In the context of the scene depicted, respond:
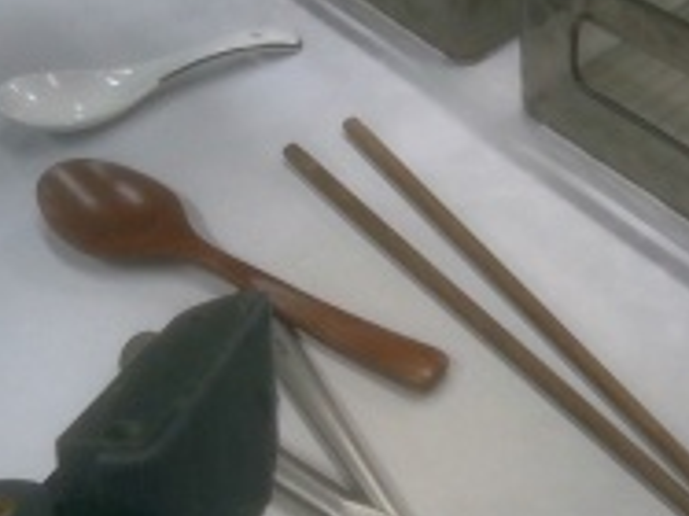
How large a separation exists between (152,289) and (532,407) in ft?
0.478

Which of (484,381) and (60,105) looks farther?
(60,105)

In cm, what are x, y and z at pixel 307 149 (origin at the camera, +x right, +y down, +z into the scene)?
(-1.4, -4.5, 34.2)

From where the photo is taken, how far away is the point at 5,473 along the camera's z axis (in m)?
0.263

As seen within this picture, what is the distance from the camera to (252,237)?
1.025 feet

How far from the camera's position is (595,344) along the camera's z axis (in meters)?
0.251

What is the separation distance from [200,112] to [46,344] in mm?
127

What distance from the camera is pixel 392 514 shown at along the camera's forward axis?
22.3 centimetres

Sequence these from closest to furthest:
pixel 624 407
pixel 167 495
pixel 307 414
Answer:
pixel 167 495 < pixel 624 407 < pixel 307 414

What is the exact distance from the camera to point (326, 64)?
0.379 meters

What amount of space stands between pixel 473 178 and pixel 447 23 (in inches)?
3.15

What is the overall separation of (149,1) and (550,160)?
9.53 inches

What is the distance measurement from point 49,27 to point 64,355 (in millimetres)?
219

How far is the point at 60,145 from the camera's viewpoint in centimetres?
37.1

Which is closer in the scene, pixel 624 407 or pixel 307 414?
pixel 624 407

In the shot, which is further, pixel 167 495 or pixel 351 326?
pixel 351 326

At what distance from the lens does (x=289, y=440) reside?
25.1 centimetres

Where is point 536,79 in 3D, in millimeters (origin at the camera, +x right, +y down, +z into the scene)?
(76, -70, 311)

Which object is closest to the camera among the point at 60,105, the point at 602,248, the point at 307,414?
the point at 307,414

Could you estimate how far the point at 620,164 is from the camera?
0.291 meters

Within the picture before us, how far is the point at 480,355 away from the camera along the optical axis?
0.257 meters

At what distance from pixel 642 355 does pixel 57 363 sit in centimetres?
19.8

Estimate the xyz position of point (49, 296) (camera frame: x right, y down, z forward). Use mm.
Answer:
(-107, 15, 311)
